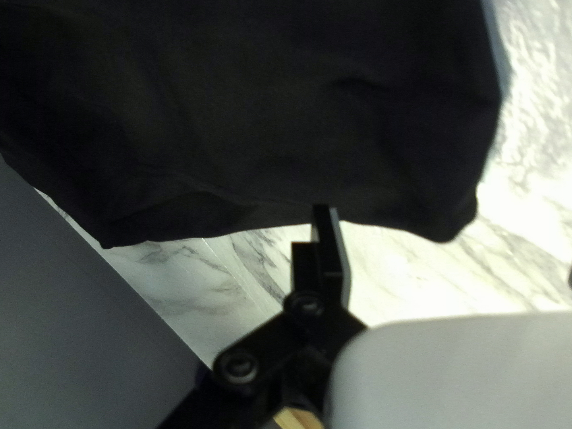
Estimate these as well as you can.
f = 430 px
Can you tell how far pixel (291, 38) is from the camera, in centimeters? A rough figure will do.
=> 16 centimeters
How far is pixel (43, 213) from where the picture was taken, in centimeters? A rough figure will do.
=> 39 centimeters
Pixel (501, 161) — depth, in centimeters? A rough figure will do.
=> 17 centimeters
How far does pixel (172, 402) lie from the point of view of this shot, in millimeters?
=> 470 millimeters
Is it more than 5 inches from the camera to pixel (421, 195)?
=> yes
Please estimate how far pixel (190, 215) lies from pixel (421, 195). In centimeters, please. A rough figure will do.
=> 16 centimeters
